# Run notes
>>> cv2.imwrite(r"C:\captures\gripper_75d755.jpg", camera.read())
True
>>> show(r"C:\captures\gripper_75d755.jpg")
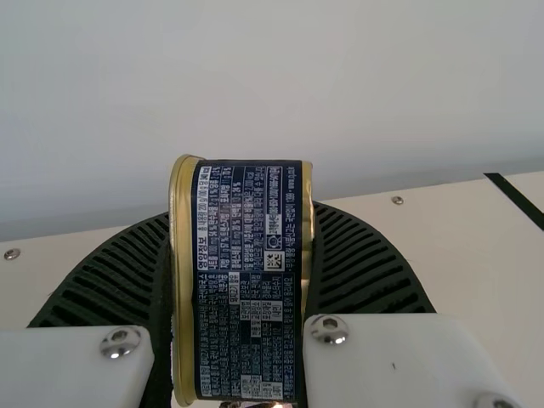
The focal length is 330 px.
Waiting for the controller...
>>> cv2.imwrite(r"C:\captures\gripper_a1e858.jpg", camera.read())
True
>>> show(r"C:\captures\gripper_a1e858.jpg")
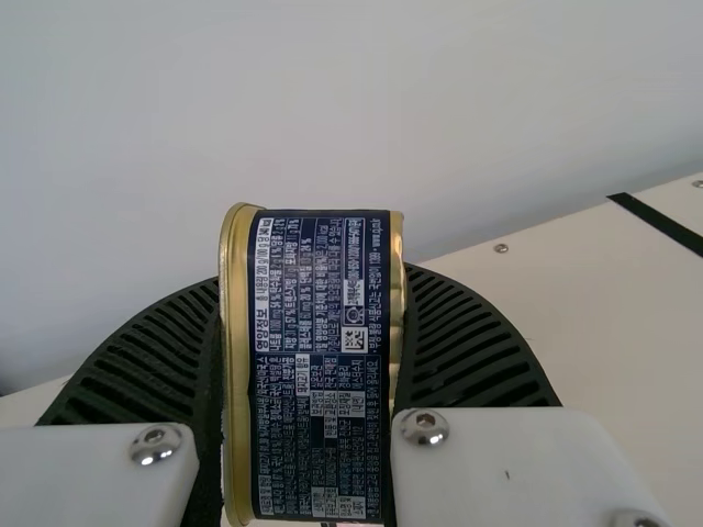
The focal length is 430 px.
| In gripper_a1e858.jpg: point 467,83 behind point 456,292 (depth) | 29.7 cm |
